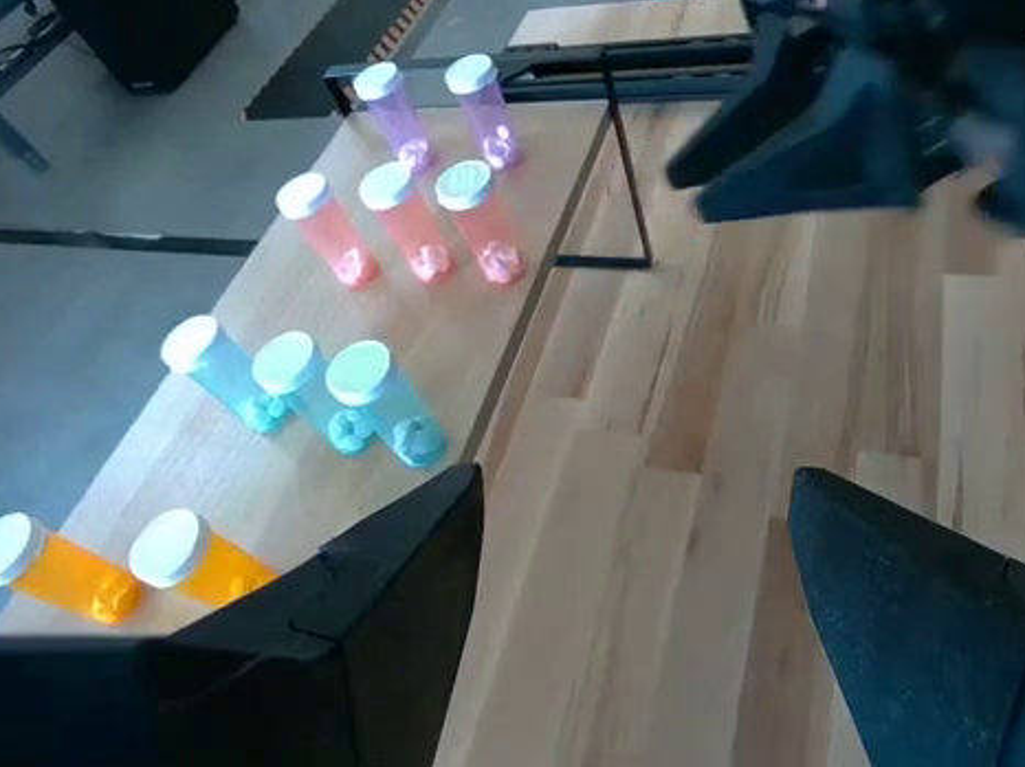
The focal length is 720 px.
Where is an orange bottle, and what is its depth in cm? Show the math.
Location: (20, 559)
Endpoints: (46, 600), (65, 539)
Apparent span = sqrt((65 - 46)^2 + (600 - 539)^2) = 64 px
Actual span ≈ 2.4 cm
Distance = focal length * actual span / apparent span = 720 * 2.4 / 64 = 27.0 cm
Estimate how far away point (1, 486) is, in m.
1.818
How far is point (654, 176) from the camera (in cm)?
61.4
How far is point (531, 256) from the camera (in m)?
0.370
